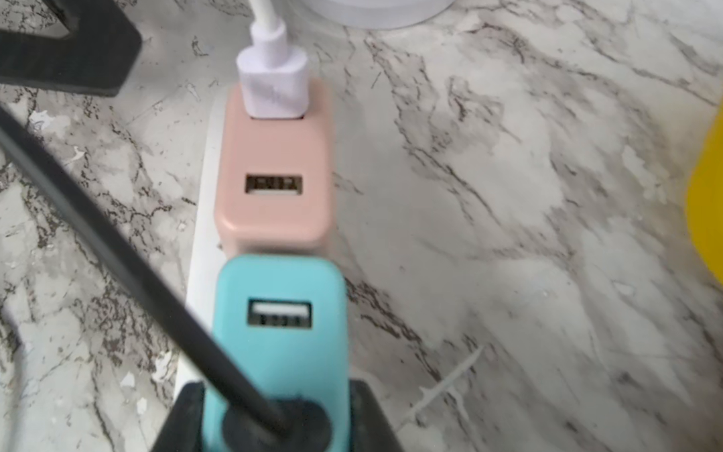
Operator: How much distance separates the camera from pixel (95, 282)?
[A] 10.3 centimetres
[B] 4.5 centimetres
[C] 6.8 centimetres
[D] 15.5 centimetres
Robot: [D]
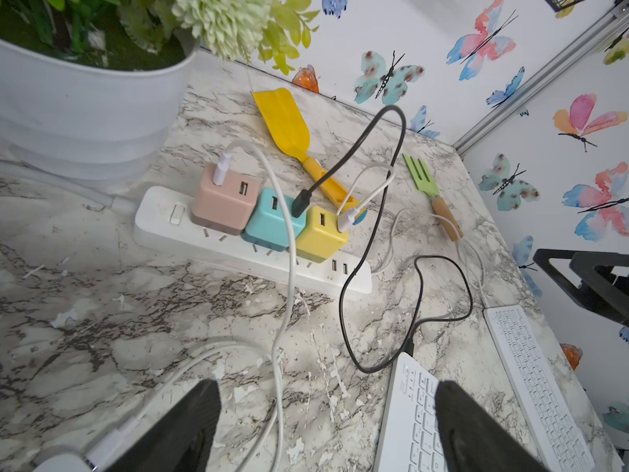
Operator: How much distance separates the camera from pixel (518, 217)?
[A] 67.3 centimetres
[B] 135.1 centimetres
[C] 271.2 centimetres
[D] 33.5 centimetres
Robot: [A]
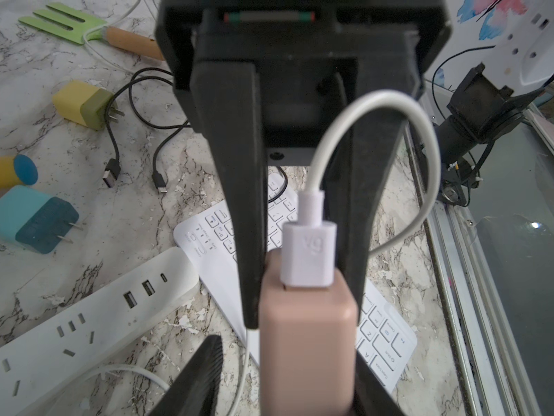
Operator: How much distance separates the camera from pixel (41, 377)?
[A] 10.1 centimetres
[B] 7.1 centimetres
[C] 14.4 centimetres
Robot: [C]
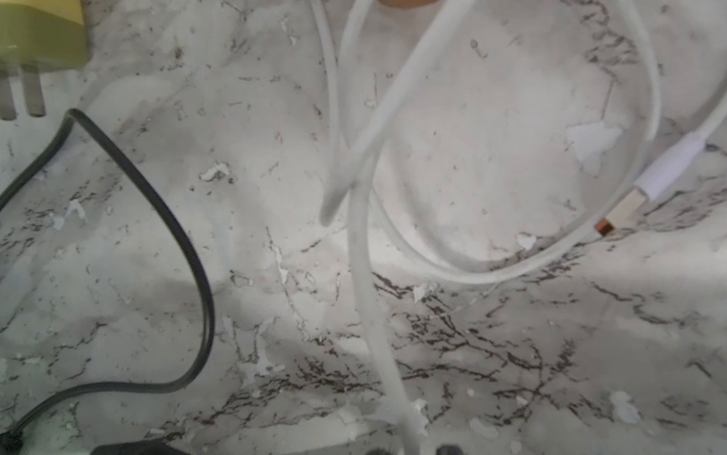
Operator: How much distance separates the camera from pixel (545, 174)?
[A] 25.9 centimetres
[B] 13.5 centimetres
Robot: [B]
